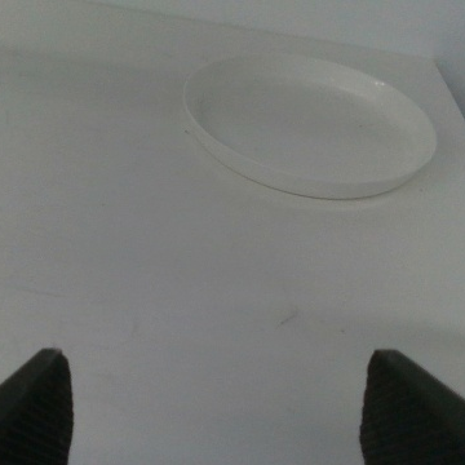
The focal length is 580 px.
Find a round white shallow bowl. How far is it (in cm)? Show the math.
Pixel: (304, 123)
Edges: (184, 95), (431, 157)
Size in pixels = √((431 − 184)² + (157 − 95)²) = 255 px
Actual size ≈ 18.0 cm
Depth = focal length × actual size ÷ size in pixels = 580 × 18.0 ÷ 255 = 40.9 cm
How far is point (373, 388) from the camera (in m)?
0.113
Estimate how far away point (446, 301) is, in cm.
31.1
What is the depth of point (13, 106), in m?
0.419
